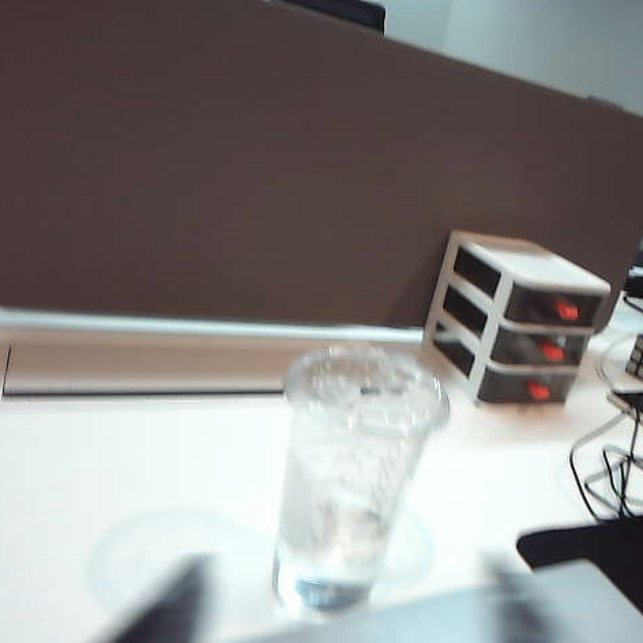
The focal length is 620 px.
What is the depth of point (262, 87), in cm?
59.0
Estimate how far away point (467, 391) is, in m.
0.72
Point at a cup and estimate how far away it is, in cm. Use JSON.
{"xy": [357, 477], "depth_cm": 33.3}
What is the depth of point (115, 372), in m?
0.58
